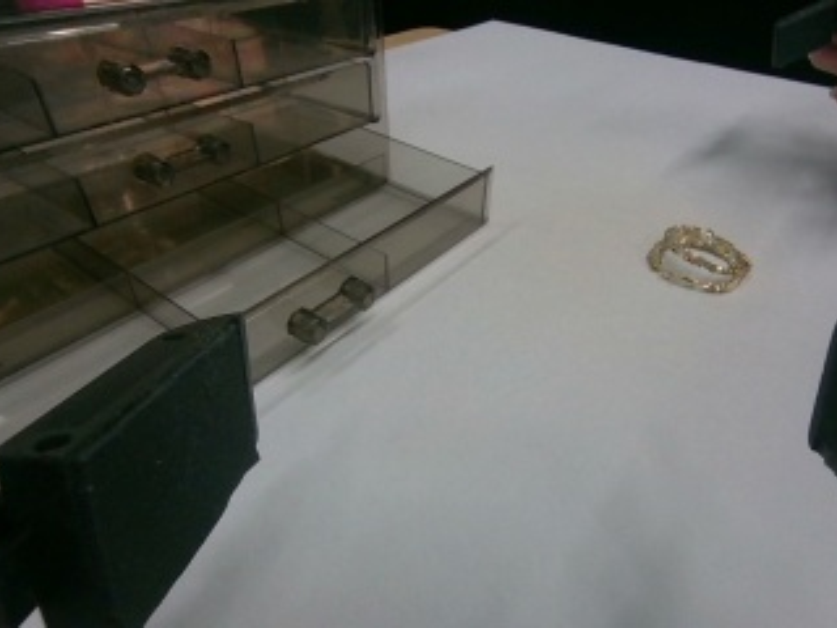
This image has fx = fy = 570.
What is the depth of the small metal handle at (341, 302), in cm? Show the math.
True span ≈ 3.6 cm
Edges: (293, 337), (368, 284)
Span in pixels = √((368 − 293)² + (337 − 284)²) = 92 px
Distance = focal length × true span / span in pixels = 570 × 3.6 / 92 = 22.3 cm
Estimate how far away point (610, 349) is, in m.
0.226
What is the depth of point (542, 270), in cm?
26.6
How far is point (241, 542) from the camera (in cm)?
15.5
